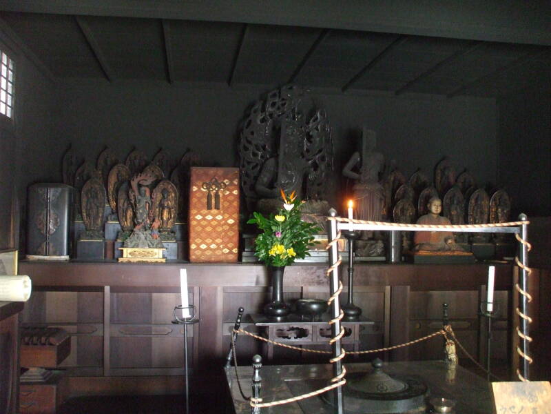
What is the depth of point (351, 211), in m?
2.25
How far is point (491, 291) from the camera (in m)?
2.80
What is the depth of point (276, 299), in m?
3.66
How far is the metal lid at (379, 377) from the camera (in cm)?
228.9
